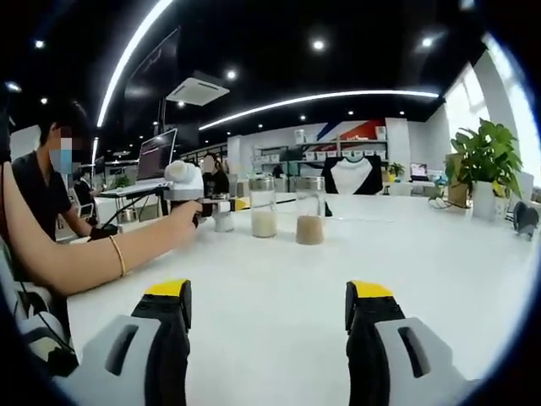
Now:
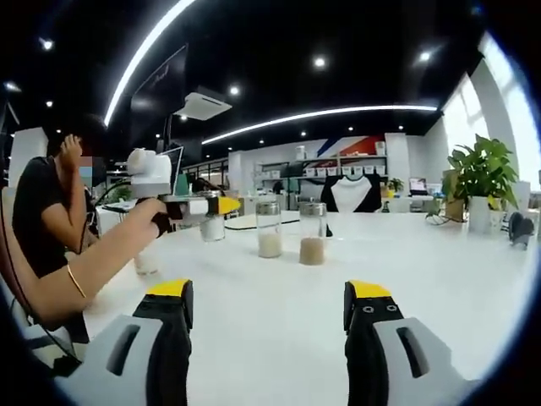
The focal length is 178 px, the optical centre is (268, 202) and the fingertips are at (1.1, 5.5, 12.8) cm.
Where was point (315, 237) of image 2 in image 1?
[313, 215]
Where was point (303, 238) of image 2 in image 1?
[299, 217]
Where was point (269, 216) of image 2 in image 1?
[262, 192]
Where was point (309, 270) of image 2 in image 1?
[307, 249]
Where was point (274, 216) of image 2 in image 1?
[267, 192]
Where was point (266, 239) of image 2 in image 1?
[260, 218]
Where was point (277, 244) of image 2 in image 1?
[272, 223]
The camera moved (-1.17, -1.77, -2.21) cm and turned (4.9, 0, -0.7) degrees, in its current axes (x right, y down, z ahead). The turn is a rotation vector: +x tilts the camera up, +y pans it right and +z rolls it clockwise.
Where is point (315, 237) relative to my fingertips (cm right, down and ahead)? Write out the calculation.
In image 1: (313, 215)
Lens distortion: small
Without the rotation = (313, 215) rotated by (-4.9, 0, 0.7) degrees = (313, 231)
Parallax in y = 231 - 237 = -6 px, too small to triangulate
Estimated depth: about 33.1 cm
Right of the camera: about 9.1 cm
Down from the camera: about 6.7 cm
Offset = (right, down, depth) - fingertips = (9.1, 6.7, 33.1) - (1.1, 5.5, 12.8) = (8.0, 1.2, 20.3) cm
Is that point where the fingertips would close? no
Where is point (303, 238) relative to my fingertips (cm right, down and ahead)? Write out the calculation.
In image 1: (299, 217)
Lens distortion: small
Without the rotation = (299, 217) rotated by (-4.9, 0, 0.7) degrees = (299, 233)
Parallax in y = 233 - 238 = -5 px, too small to triangulate
Estimated depth: about 34.6 cm
Right of the camera: about 6.9 cm
Down from the camera: about 7.2 cm
Offset = (right, down, depth) - fingertips = (6.9, 7.2, 34.6) - (1.1, 5.5, 12.8) = (5.8, 1.7, 21.8) cm
Is that point where the fingertips would close? no
